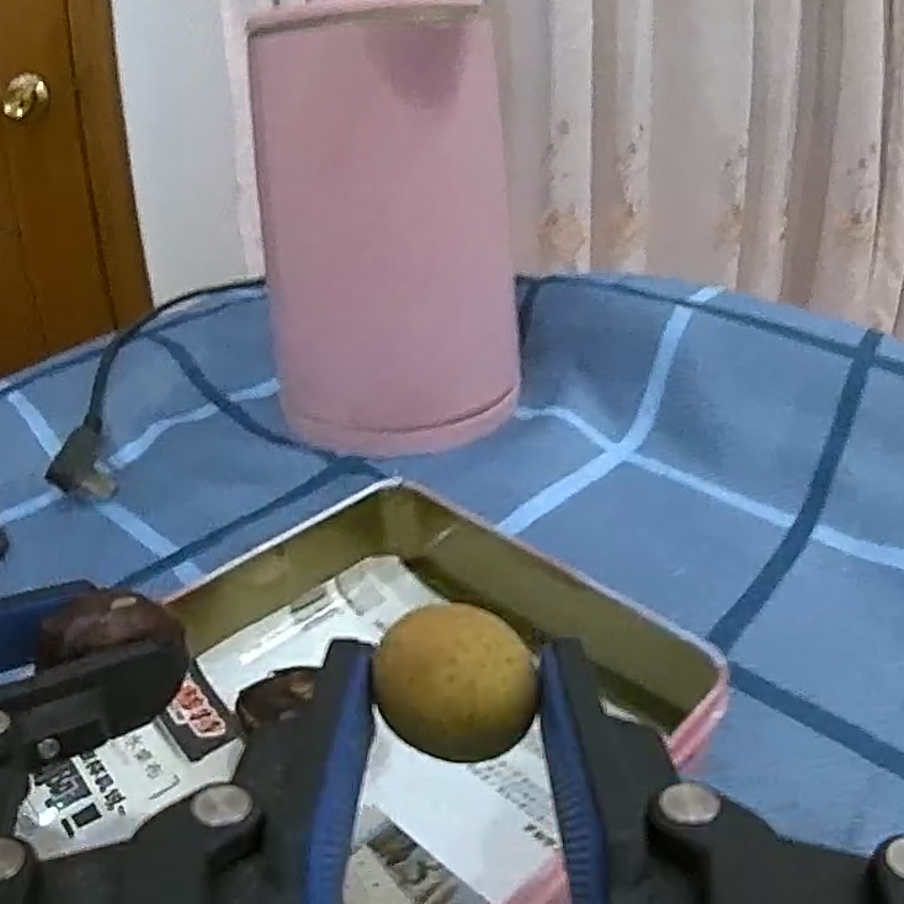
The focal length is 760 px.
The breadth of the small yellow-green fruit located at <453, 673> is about 1 in.
